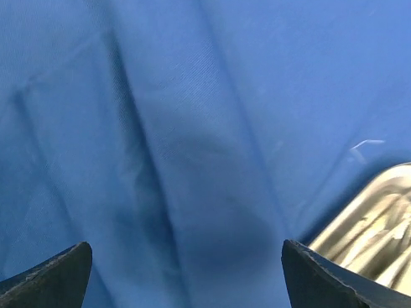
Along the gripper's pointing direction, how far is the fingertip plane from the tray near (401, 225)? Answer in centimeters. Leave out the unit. 4.2
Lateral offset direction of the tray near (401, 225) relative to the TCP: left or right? right
